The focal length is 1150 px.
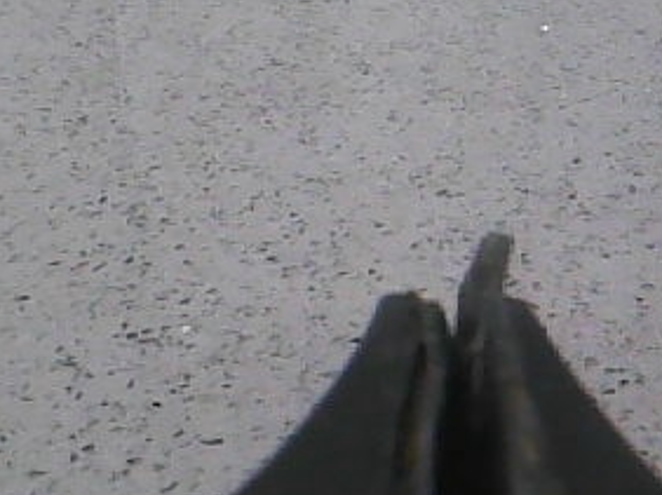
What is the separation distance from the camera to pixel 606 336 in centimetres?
24.2

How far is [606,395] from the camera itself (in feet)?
0.77

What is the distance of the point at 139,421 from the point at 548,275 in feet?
0.31

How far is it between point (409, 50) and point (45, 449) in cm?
19.6

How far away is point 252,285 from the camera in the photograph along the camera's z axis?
0.864 feet

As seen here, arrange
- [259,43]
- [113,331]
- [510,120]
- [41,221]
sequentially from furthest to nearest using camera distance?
[259,43], [510,120], [41,221], [113,331]

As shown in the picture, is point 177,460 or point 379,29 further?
point 379,29

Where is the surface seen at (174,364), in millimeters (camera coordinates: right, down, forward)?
(-31, 23, 242)

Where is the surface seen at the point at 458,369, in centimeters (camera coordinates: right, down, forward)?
(1.3, 1.2, 11.6)

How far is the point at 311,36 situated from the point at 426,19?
4.2 centimetres

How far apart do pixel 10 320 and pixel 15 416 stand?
0.03 metres

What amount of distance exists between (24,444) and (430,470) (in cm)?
14.3

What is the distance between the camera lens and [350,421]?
0.309ft

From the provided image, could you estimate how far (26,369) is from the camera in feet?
0.80

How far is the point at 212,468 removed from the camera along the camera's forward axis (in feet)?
0.71

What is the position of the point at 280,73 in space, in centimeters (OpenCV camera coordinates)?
(-1.6, -5.4, 36.0)

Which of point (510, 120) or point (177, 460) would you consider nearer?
point (177, 460)

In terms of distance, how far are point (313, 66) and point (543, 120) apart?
0.08 meters

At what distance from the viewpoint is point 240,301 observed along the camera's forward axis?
0.849 feet

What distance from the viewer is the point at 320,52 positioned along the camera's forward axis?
0.37m

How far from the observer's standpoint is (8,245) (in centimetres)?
28.3

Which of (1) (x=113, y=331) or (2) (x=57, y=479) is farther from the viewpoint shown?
(1) (x=113, y=331)

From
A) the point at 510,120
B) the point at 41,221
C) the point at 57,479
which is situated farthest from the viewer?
the point at 510,120
